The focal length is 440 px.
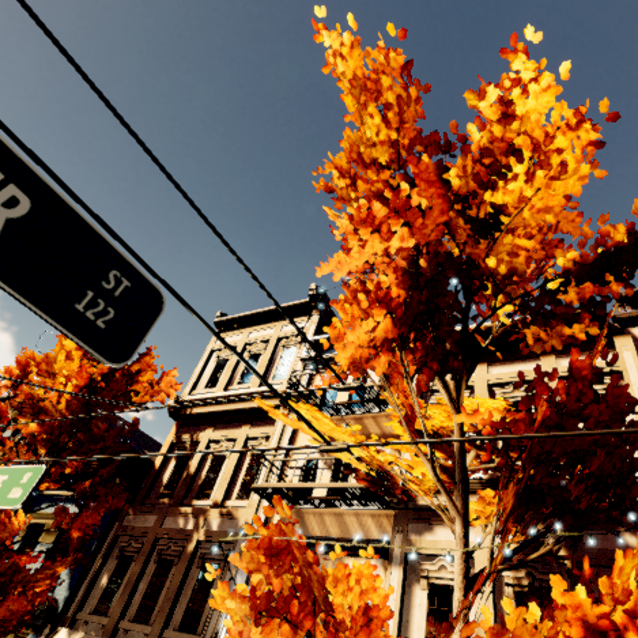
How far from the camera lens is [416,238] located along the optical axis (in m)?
5.13

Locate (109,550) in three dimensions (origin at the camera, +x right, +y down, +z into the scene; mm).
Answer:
(-5925, 6575, 14062)

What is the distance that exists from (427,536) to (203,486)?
7722 mm

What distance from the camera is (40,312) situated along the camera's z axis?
75.2 inches

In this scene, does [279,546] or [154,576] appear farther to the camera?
[154,576]

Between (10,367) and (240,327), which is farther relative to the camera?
(240,327)

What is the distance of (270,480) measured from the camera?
1185 cm

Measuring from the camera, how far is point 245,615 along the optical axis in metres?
5.06

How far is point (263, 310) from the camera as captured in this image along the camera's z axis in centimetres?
1769

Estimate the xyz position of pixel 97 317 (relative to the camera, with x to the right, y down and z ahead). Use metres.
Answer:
(-0.99, -0.02, 2.10)

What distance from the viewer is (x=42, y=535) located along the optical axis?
1595cm

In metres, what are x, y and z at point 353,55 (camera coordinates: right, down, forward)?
(0.45, -3.37, 5.22)

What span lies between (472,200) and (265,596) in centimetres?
493

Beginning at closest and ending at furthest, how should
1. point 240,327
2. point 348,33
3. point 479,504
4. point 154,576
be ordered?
point 348,33, point 479,504, point 154,576, point 240,327

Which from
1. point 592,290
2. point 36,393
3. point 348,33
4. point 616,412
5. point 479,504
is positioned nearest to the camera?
point 616,412

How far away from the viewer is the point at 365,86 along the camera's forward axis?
536 centimetres

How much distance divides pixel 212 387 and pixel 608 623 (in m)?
14.9

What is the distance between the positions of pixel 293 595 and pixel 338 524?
6.15 metres

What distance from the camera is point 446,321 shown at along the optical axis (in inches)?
240

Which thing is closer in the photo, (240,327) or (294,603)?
(294,603)

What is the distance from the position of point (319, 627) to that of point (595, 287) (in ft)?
17.2

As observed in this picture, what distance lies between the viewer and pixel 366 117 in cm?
565

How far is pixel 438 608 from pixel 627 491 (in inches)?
225
